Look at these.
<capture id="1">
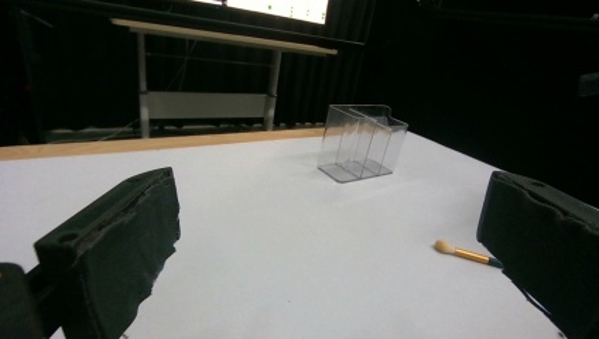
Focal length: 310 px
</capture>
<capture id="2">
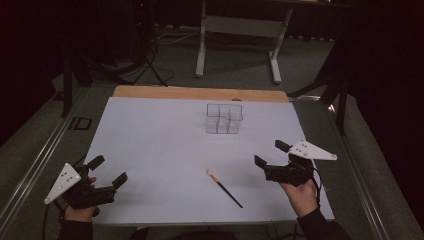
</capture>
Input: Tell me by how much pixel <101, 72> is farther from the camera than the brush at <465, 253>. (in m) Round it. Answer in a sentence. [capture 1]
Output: Taking the brush at <465, 253> as the reference, pixel <101, 72> is farther away by 1.51 m.
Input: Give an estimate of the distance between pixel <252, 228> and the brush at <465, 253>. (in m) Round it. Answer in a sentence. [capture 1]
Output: Measured point to point, pixel <252, 228> and the brush at <465, 253> are 0.23 m apart.
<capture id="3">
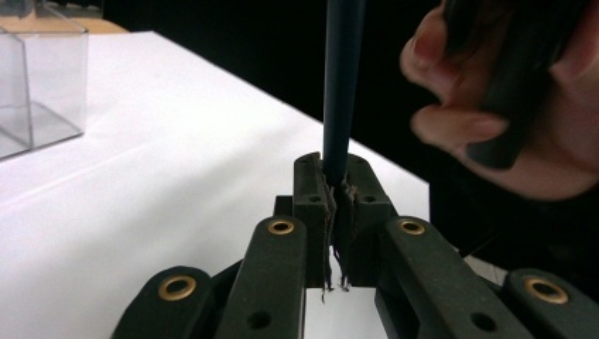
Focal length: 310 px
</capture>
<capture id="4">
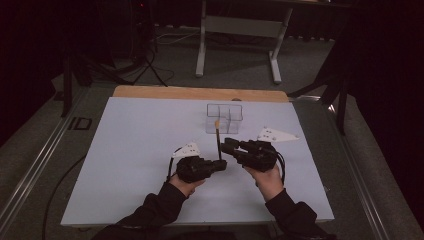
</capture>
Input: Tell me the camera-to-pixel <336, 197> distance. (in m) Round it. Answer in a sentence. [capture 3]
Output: Relative to the camera, pixel <336, 197> sits at a depth of 0.10 m.
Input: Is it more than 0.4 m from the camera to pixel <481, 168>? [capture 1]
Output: Yes.
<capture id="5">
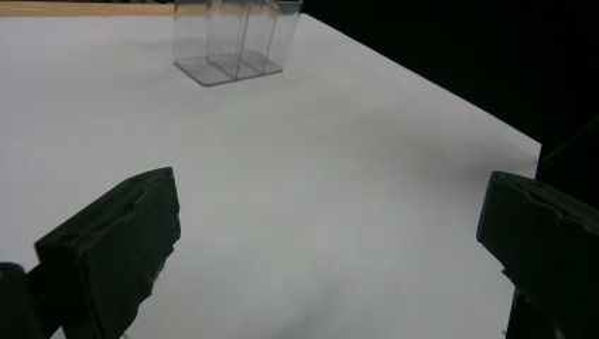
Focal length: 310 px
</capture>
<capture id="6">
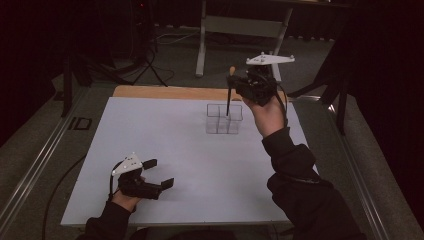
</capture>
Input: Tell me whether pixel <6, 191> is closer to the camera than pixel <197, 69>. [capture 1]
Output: Yes.
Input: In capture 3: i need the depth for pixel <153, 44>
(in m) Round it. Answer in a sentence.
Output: The distance from the camera to pixel <153, 44> is 0.47 m.
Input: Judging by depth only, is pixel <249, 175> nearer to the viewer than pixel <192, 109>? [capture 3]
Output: Yes.
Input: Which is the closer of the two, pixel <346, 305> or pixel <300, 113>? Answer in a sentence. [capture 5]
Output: The nearer to the camera, of pixel <346, 305> and pixel <300, 113>, is pixel <346, 305>.
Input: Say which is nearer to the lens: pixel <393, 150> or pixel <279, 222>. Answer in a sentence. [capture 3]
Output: Between pixel <393, 150> and pixel <279, 222>, the lens is nearest to pixel <279, 222>.
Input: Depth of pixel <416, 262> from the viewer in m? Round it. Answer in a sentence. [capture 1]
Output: Along the camera's viewing axis, pixel <416, 262> is 0.32 m out.
